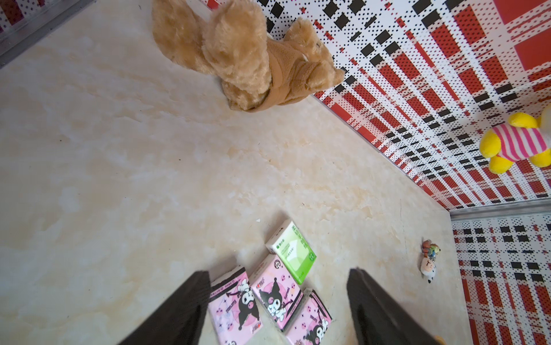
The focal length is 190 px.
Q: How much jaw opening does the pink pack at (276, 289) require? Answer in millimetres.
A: 54 millimetres
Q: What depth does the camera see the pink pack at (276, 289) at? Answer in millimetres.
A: 265 millimetres
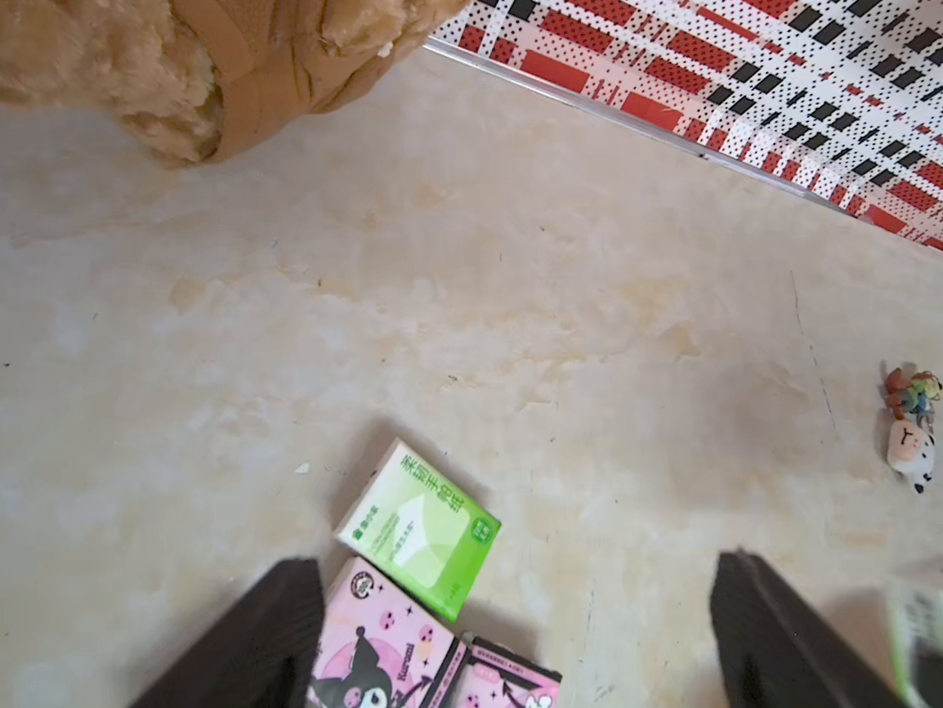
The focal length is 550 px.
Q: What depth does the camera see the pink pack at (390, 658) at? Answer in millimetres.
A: 259 millimetres
